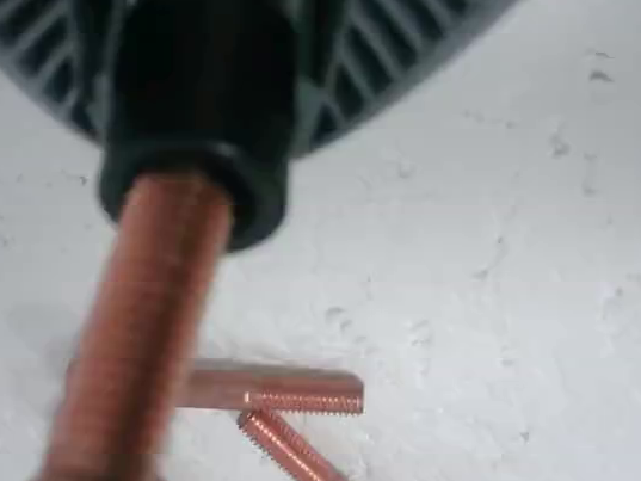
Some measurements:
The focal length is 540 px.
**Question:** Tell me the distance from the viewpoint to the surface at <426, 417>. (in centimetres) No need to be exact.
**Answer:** 20cm.

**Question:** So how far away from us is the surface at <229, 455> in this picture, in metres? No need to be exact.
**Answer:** The camera is 0.21m from the surface at <229, 455>.

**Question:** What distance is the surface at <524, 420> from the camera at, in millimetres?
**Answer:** Depth: 202mm.

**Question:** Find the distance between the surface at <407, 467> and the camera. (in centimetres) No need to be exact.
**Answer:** Its depth is about 20cm.

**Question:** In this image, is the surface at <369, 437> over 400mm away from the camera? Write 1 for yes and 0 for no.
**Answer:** 0

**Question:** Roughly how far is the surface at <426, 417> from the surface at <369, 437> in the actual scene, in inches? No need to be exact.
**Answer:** The distance is about 1in.

